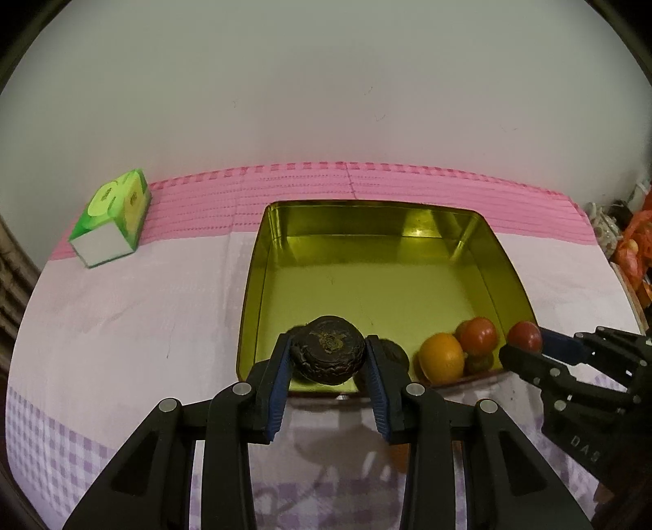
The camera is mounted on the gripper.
Depth comparison between the spot at <155, 343> and the spot at <309, 231>: which is farther?
the spot at <309, 231>

does the camera sit more than 20 in from the spot at <226, 233>
Yes or no?
no

the spot at <223, 148> further than 8 in from cam
Yes or no?
yes

Compute the depth of the spot at <181, 189> in camera coordinates.
roughly 13.3 in

I'm wondering how far the spot at <181, 189> is from the spot at <226, 233>.
roughly 6.3 in

How long would a straight line from the spot at <494, 347> to the spot at <155, 343> be?
roughly 11.6 in

Which one is farther, camera-wise: the spot at <494, 347> or the spot at <185, 209>?
the spot at <185, 209>

The spot at <223, 148> is how far from the spot at <185, 209>?
roughly 4.7 in

